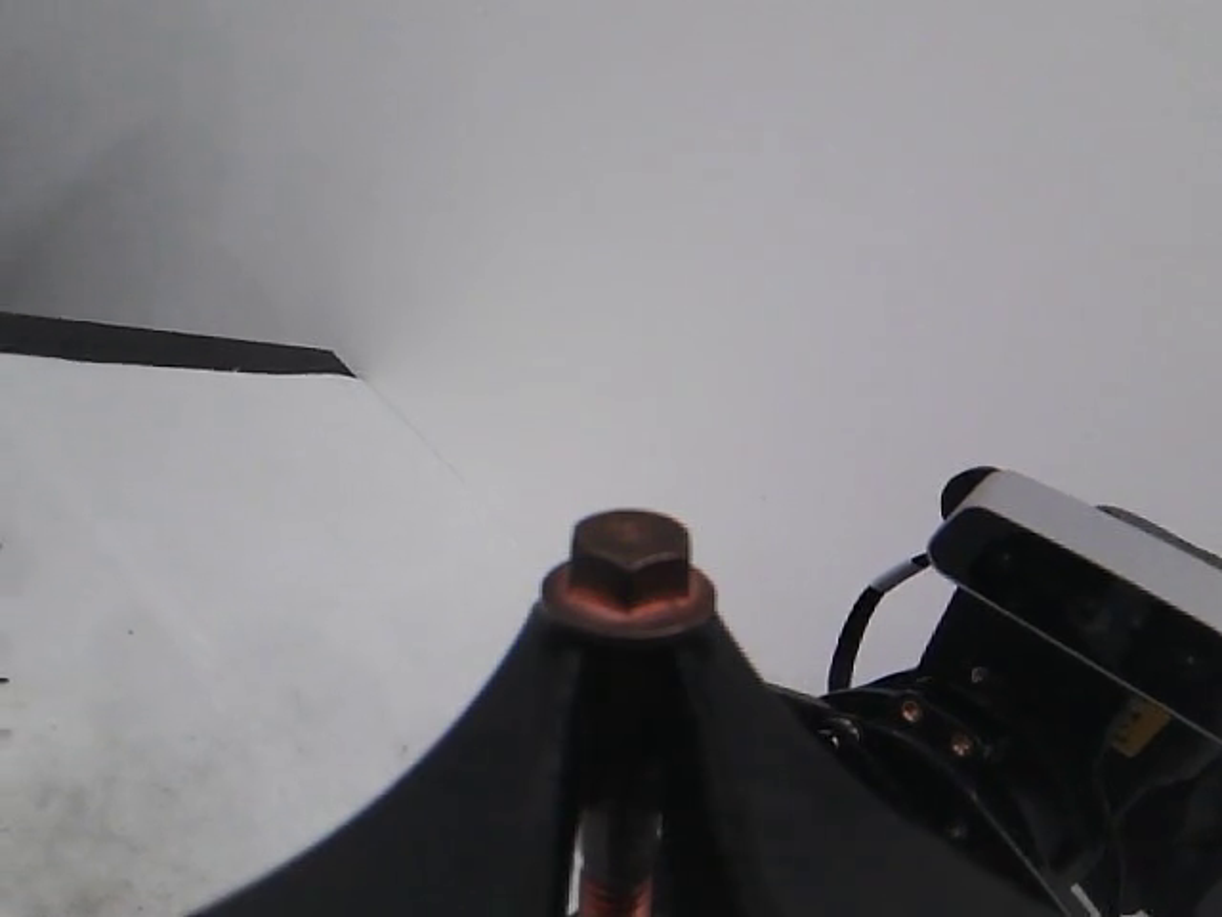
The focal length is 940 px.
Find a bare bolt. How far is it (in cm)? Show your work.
Location: (631, 558)
Endpoints: (571, 559), (690, 559)
Span in the image = 690 - 571 = 119 px
True span: about 1.3 cm
Distance = focal length * true span / span in the image = 940 * 1.3 / 119 = 10.3 cm
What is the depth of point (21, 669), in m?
0.42
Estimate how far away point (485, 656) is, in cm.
66.8
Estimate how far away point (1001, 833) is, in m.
0.18
